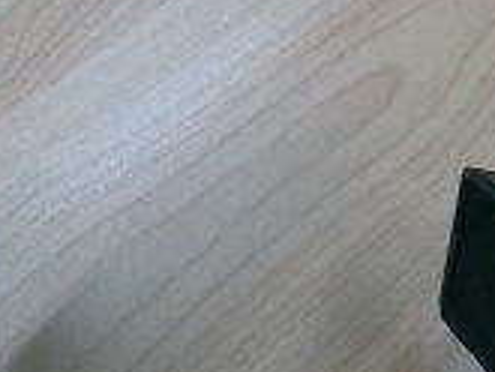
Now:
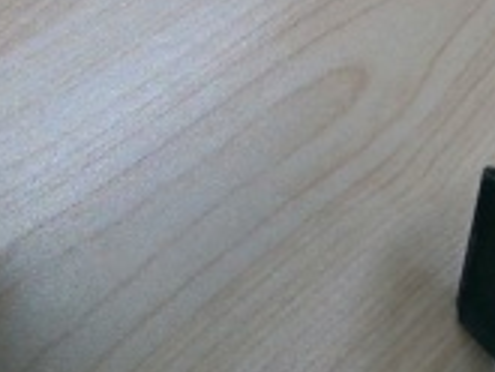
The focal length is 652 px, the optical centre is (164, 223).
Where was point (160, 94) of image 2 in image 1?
[217, 97]
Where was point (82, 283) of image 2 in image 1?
[156, 262]
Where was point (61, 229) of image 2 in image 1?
[135, 216]
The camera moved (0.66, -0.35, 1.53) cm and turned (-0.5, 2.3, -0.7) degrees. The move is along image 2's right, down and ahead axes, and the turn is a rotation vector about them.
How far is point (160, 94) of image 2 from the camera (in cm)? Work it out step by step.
Same point in image 1: (217, 97)
Lens distortion: small
Without the rotation = (217, 97) rotated by (0.5, -2.3, 0.7) degrees = (192, 92)
Disparity in x = 192 - 160 = 32 px
Pixels from centre = 192 - 164 = 28 px
Depth = (focal length * move right - pixels from centre * move ahead) / disparity = (652 * 0.66 - 28 * 1.53) / 32 = (430.32 - 42.84) / 32 = 387.48 / 32 = 12.1 cm
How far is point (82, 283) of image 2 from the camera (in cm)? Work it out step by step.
Same point in image 1: (156, 262)
Lens distortion: small
Without the rotation = (156, 262) rotated by (0.5, -2.3, 0.7) degrees = (129, 256)
Disparity in x = 129 - 82 = 47 px
Pixels from centre = 129 - 164 = -35 px
Depth = (focal length * move right - pixels from centre * move ahead) / disparity = (652 * 0.66 - (-35) * 1.53) / 47 = (430.32 - (-53.55)) / 47 = 483.87 / 47 = 10.3 cm
